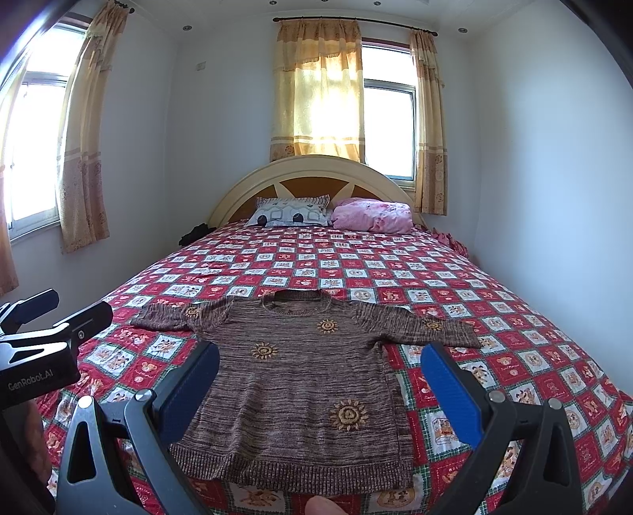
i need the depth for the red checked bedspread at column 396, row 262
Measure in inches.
39.7 in
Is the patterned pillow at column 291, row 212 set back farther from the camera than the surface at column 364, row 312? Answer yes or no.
yes
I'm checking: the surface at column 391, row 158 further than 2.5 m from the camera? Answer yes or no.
no
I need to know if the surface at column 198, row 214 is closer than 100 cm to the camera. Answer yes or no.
no
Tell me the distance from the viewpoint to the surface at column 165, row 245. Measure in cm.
195.5 cm
